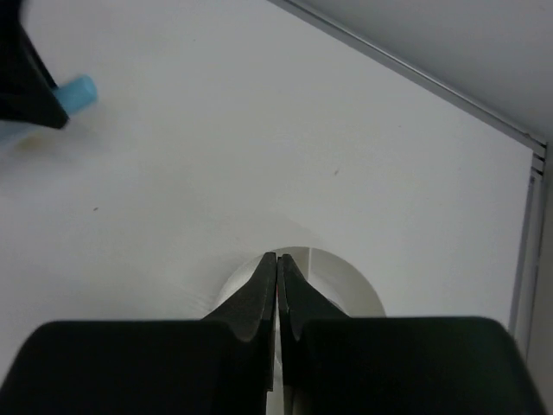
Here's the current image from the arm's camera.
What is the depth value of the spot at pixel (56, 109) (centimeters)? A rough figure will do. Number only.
26
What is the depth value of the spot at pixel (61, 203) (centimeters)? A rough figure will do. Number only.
34
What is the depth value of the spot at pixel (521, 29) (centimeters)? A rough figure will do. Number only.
47
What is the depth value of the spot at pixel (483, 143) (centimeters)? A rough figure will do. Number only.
51
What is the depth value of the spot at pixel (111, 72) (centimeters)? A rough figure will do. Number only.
41
